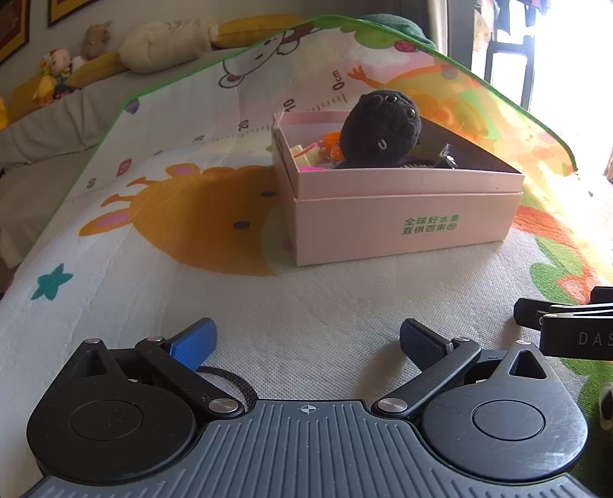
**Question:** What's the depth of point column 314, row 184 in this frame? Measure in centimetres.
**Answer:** 16.3

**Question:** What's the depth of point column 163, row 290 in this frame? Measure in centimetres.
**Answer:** 17.7

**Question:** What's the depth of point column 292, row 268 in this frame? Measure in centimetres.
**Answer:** 19.7

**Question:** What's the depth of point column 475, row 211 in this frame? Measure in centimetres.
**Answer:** 19.5

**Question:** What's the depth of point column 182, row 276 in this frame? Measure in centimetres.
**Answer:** 19.0

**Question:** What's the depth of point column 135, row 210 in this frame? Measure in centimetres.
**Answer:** 25.3

